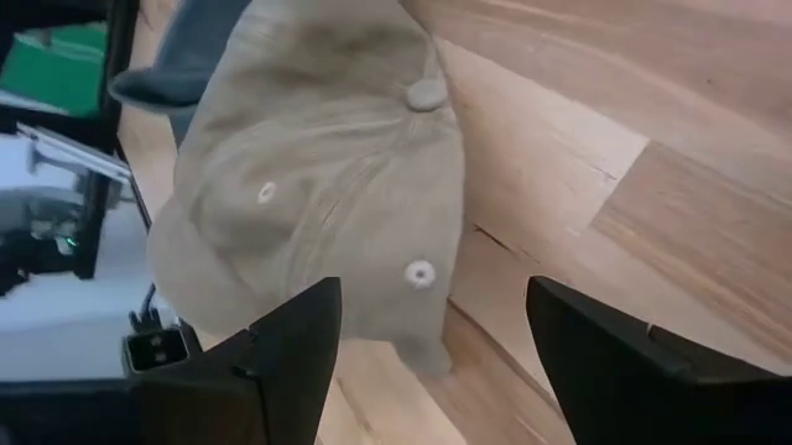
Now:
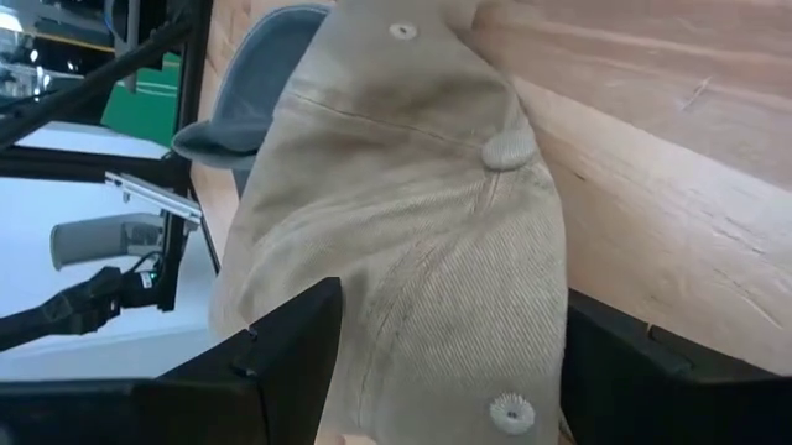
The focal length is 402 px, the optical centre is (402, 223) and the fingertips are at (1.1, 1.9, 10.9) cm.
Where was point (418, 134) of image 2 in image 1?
[354, 72]
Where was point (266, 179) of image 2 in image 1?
[217, 101]
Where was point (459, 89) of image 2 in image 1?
[389, 37]
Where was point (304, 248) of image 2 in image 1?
[254, 157]
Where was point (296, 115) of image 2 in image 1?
[248, 46]
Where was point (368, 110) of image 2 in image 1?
[311, 47]
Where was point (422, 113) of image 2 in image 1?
[358, 54]
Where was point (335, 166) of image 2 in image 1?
[280, 95]
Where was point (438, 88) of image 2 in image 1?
[372, 34]
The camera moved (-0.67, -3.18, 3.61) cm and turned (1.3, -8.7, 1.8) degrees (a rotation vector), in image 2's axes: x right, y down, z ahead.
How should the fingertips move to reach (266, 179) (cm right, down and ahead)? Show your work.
Match in image 1: (217, 101)
Lens distortion: small
Without the rotation = (217, 101) rotated by (-1.3, 8.7, -1.8) degrees = (284, 122)
Parallax in y = 122 - 179 = -57 px
Pixels from centre = 122 - 223 = -101 px
Depth = (focal length · move down - pixels from centre · move ahead) / parallax = (402 · (-3.18) - (-101) · 3.61) / (-57) = (-1278.36 - (-364.61)) / (-57) = -913.75 / (-57) = 16.0 cm
Right of the camera = (x - centre x) · depth / focal length = (266 - 402) · 16.0 / 402 = -5.4 cm
Down from the camera = (y - centre y) · depth / focal length = (179 - 223) · 16.0 / 402 = -1.8 cm
Offset = (right, down, depth) - fingertips = (-5.4, -1.8, 16.0) - (1.1, 1.9, 10.9) = (-6.5, -3.7, 5.1) cm
If I closed now, would that point be between the fingertips? no
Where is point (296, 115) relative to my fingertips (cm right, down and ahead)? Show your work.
Match in image 1: (248, 46)
Lens distortion: small
Without the rotation = (248, 46) rotated by (-1.3, 8.7, -1.8) degrees = (311, 68)
Parallax in y = 68 - 115 = -47 px
Pixels from centre = 68 - 223 = -155 px
Depth = (focal length · move down - pixels from centre · move ahead) / parallax = (402 · (-3.18) - (-155) · 3.61) / (-47) = (-1278.36 - (-559.55)) / (-47) = -718.81 / (-47) = 15.3 cm
Right of the camera = (x - centre x) · depth / focal length = (296 - 402) · 15.3 / 402 = -4.0 cm
Down from the camera = (y - centre y) · depth / focal length = (115 - 223) · 15.3 / 402 = -4.1 cm
Offset = (right, down, depth) - fingertips = (-4.0, -4.1, 15.3) - (1.1, 1.9, 10.9) = (-5.1, -6.0, 4.4) cm
If I closed now, would that point be between the fingertips? no
